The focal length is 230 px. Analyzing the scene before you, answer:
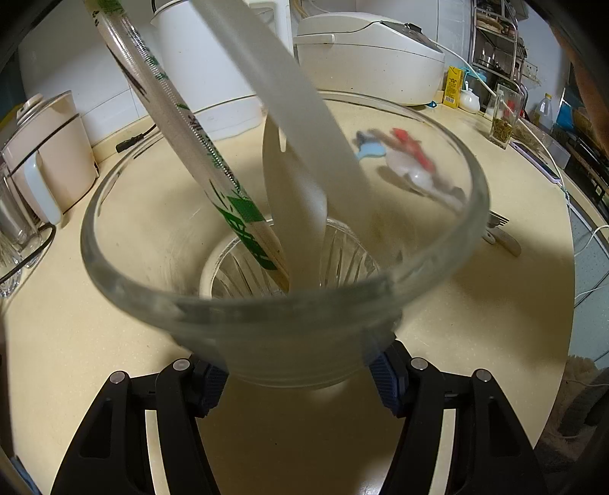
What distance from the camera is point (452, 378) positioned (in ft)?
0.209

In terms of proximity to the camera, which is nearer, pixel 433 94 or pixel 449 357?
pixel 449 357

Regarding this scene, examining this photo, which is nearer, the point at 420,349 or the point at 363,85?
the point at 420,349

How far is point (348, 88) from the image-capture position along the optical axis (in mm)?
365

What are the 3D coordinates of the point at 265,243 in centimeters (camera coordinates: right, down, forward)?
(-1.1, -0.5, 7.6)

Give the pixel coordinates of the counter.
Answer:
(95, 324)

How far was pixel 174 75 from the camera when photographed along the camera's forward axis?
0.684ft

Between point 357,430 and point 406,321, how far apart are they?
0.068 m

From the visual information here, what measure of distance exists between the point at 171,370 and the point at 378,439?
100 millimetres

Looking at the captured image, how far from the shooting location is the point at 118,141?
1.097ft

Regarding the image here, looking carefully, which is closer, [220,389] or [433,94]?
[220,389]

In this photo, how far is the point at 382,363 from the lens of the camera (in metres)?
0.080

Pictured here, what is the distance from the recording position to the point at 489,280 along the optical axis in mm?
133

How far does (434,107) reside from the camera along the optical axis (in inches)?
16.57

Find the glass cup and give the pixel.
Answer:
[282, 244]

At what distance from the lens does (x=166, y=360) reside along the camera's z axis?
4.47 inches

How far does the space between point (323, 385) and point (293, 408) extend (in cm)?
1.9

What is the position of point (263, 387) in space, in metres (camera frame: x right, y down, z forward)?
(-0.018, 0.067, 0.106)

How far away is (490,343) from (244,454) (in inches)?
6.20
